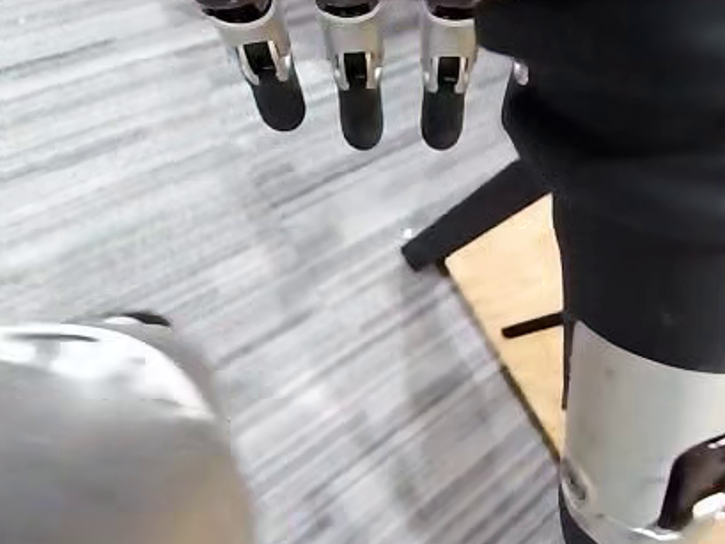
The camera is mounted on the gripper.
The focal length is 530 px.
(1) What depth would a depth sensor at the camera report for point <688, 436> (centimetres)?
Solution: 7.0cm
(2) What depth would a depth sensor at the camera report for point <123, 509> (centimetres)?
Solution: 15.6cm
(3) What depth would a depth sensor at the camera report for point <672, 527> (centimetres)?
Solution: 7.9cm
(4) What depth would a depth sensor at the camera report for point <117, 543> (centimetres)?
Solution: 14.5cm
